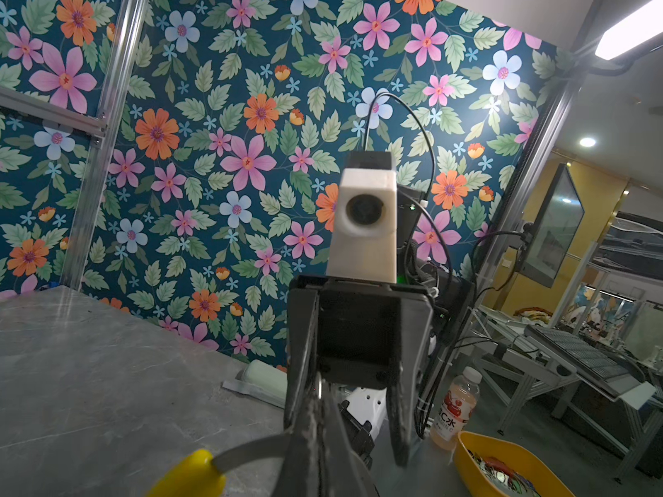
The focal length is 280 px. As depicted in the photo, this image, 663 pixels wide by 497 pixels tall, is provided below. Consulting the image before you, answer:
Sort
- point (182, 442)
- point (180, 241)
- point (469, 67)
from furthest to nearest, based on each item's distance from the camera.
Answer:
1. point (180, 241)
2. point (469, 67)
3. point (182, 442)

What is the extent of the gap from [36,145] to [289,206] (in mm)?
545

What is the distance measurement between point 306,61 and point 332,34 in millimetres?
81

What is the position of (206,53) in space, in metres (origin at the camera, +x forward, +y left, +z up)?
(0.672, 0.307, 0.445)

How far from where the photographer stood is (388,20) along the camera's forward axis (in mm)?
645

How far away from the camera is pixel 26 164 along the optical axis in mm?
560

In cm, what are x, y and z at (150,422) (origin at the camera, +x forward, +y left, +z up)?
(46.0, 31.0, -27.9)

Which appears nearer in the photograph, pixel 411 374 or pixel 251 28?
pixel 411 374

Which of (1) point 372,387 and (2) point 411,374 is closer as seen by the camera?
(2) point 411,374

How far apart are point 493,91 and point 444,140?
0.145 metres

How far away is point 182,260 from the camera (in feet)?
2.454

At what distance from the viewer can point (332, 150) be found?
0.694m

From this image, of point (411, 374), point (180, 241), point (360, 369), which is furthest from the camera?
point (180, 241)

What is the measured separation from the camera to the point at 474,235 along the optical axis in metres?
0.716

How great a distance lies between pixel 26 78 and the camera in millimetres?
508

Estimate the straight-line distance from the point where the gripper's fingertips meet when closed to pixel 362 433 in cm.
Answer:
39.9

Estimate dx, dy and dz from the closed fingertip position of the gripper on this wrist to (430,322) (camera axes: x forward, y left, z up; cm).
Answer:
(7.5, -6.3, 1.0)

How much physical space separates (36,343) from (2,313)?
11.9 cm

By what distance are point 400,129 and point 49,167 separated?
81.4 centimetres

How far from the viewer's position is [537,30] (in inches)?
26.19

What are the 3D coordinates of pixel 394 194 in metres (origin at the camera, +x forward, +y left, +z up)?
(0.165, -0.036, 0.029)

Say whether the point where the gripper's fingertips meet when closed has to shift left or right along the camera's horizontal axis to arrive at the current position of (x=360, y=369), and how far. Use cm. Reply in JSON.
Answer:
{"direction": "right", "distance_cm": 2.4}

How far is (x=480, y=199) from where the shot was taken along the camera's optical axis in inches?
27.68

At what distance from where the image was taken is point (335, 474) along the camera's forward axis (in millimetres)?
62

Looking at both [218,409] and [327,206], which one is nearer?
[218,409]

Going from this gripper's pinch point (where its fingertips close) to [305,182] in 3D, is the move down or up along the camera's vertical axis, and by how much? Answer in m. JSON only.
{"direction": "up", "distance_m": 0.209}

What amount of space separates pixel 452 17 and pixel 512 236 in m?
0.484
